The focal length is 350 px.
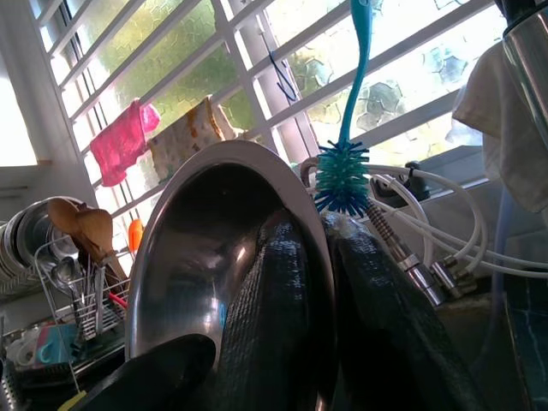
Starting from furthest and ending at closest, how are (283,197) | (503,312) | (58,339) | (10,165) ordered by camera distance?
(10,165)
(58,339)
(503,312)
(283,197)

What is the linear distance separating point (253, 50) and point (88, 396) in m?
0.664

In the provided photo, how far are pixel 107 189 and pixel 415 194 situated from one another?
0.852 m

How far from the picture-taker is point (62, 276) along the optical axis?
0.754m

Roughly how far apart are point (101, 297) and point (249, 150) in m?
0.786

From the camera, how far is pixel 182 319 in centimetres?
16.7

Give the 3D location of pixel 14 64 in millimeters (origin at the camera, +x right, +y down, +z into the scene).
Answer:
(-881, -458, 1144)

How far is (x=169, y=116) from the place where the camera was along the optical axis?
2.743 feet

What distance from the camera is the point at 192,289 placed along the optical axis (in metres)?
0.172

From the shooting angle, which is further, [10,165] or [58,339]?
[10,165]

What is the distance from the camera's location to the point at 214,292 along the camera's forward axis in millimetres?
172

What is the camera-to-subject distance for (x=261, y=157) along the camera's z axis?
11.3 cm

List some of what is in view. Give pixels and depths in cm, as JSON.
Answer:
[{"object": "bowl", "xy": [198, 258], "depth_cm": 17.1}]

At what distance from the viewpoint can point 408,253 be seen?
13.55 inches

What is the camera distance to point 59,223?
0.725 meters

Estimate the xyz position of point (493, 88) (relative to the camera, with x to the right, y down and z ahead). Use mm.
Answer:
(219, -111, 335)

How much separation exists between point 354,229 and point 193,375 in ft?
0.345

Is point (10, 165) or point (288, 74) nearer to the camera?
point (288, 74)
